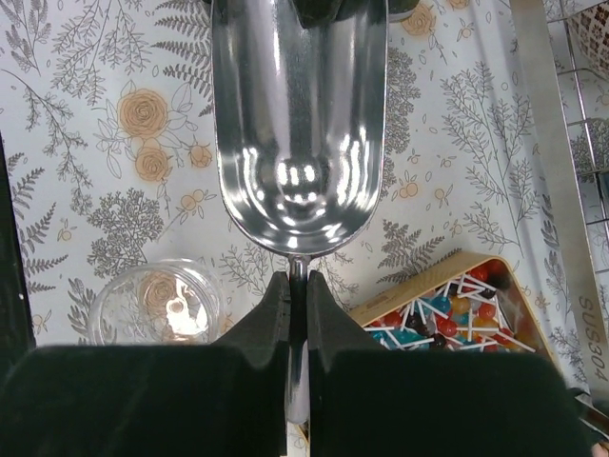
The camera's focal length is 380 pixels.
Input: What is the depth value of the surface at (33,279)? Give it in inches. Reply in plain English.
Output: The surface at (33,279) has a depth from the camera of 11.8 in.
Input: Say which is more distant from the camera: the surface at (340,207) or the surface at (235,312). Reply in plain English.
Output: Looking at the surface at (340,207) and the surface at (235,312), the one further back is the surface at (235,312).
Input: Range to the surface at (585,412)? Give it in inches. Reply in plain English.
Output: Seen from the camera, the surface at (585,412) lies at a depth of 12.1 in.
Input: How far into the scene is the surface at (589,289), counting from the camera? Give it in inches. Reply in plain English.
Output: From the lens, the surface at (589,289) is about 10.3 in away.
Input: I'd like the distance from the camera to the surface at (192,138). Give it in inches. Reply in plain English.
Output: The depth of the surface at (192,138) is 11.9 in.
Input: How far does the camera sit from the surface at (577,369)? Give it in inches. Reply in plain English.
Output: From the lens, the surface at (577,369) is about 12.8 in away.
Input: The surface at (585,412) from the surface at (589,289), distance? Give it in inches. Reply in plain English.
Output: From the surface at (585,412) to the surface at (589,289) it is 4.8 in.
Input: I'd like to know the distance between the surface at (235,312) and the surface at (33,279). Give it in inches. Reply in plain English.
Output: The distance from the surface at (235,312) to the surface at (33,279) is 6.5 in.
